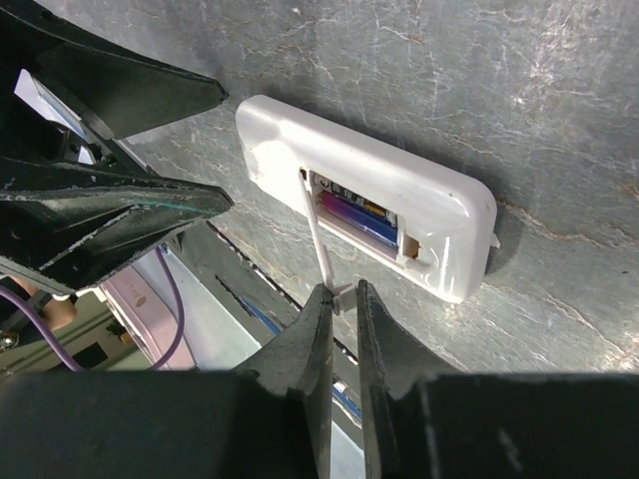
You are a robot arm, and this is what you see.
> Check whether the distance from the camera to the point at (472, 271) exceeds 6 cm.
Yes.
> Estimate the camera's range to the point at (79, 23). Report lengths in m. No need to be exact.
0.36 m.
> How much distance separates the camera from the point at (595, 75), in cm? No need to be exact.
10 cm.
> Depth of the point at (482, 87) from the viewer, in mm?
122 mm.
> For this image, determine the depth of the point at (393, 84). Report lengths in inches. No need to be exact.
6 in.
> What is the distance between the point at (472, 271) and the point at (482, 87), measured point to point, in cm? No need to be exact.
6 cm.
